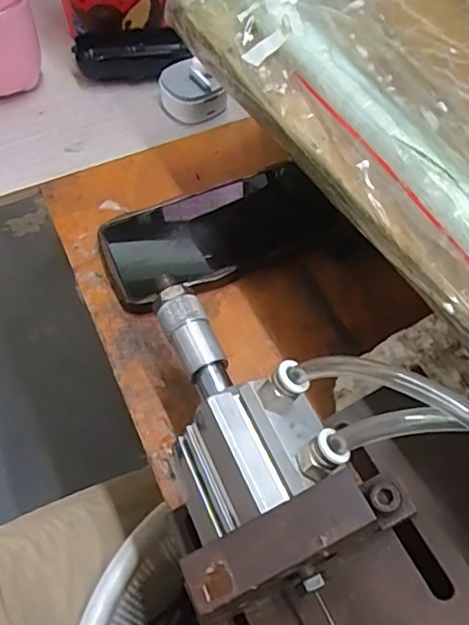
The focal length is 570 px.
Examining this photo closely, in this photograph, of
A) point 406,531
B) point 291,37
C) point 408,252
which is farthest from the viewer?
point 291,37

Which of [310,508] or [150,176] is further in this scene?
[150,176]

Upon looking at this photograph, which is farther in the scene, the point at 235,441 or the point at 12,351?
the point at 12,351

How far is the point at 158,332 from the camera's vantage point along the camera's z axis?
1.202 ft

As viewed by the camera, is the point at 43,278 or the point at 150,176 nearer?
the point at 150,176

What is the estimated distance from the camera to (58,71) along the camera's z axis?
51.5 centimetres

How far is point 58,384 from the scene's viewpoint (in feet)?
3.663

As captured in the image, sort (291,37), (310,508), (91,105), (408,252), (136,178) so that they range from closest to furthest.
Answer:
1. (310,508)
2. (408,252)
3. (291,37)
4. (136,178)
5. (91,105)

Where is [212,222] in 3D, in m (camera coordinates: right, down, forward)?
(-0.016, -0.065, 0.398)

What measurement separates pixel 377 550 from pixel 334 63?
0.228 metres

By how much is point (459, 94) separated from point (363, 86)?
5.2 cm

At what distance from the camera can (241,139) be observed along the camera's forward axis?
0.456 m

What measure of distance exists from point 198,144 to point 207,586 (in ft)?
1.134

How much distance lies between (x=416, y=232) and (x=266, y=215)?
173 mm

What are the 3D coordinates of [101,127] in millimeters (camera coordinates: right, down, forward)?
(-114, -159, 471)

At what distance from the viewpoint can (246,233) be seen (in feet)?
1.271

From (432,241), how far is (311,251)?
167 millimetres

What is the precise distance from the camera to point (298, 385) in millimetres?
232

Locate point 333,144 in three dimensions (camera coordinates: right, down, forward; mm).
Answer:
(46, -78, 262)

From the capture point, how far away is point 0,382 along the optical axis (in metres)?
1.128

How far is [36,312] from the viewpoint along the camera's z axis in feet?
3.954

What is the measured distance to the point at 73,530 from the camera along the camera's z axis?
1.587 feet

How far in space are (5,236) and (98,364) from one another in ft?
1.421
